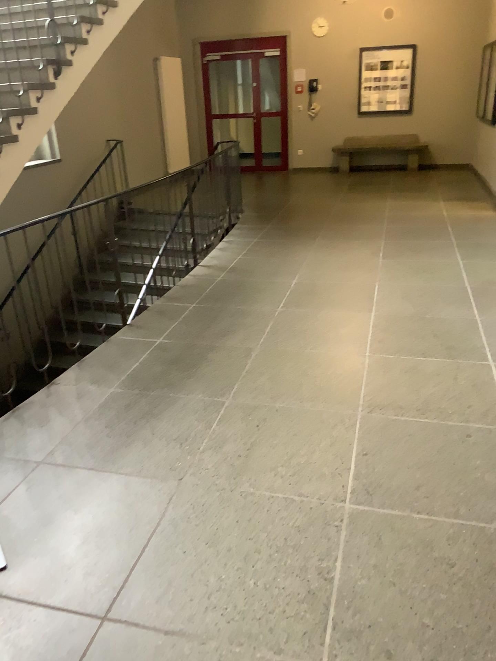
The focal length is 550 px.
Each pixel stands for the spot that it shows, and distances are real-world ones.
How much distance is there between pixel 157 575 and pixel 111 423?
1043mm

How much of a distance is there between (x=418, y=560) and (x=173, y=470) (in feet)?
3.52

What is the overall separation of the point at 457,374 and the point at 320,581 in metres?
1.67

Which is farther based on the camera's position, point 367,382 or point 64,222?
point 64,222

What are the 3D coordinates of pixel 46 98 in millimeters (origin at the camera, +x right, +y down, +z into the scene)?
(-1502, -1688, 4102)

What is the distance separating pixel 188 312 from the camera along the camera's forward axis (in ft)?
13.6

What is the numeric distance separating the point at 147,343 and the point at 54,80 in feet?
7.25

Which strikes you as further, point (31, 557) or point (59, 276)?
point (59, 276)

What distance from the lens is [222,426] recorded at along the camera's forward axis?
2.71m

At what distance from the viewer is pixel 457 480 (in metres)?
2.24

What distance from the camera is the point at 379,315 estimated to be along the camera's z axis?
154 inches

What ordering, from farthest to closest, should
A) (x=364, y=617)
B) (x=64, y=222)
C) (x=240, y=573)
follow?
1. (x=64, y=222)
2. (x=240, y=573)
3. (x=364, y=617)

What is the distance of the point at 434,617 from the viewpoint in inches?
65.9

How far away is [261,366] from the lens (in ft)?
10.7

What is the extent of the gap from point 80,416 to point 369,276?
2.85 meters

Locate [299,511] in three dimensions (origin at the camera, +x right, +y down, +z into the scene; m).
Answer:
(0.20, 0.73, 2.12)

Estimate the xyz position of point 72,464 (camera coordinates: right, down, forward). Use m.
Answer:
(-0.78, 0.64, 2.46)

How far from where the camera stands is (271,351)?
344 centimetres

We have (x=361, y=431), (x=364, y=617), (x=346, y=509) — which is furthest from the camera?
(x=361, y=431)

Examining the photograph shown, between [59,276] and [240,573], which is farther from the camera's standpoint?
[59,276]

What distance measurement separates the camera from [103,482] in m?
2.34

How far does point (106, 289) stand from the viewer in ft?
12.4

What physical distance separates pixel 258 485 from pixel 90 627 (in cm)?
83
